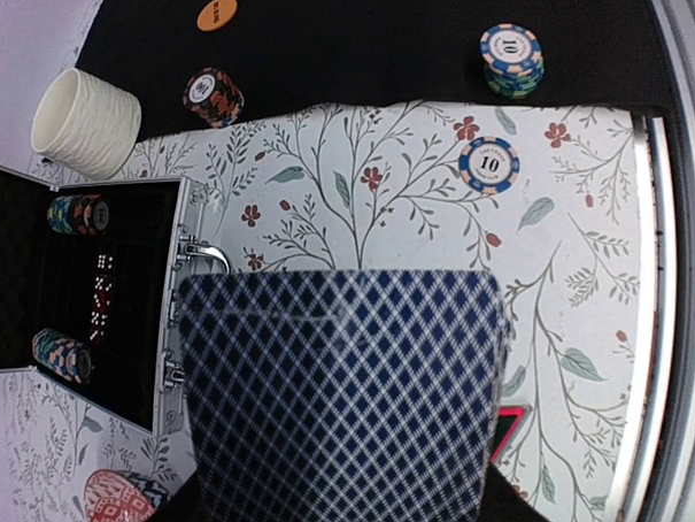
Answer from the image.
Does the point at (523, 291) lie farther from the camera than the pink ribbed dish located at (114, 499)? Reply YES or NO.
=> NO
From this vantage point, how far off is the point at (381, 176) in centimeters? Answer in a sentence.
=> The point at (381, 176) has a depth from the camera of 26.1 cm.
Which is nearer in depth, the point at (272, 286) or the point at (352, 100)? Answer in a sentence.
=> Of the point at (272, 286) and the point at (352, 100), the camera is closer to the point at (272, 286).
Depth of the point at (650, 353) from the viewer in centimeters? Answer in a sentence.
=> Looking through the camera, the point at (650, 353) is about 20.5 cm away.
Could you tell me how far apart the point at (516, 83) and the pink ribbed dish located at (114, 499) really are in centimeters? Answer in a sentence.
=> Measured point to point, the point at (516, 83) and the pink ribbed dish located at (114, 499) are 46.7 cm apart.
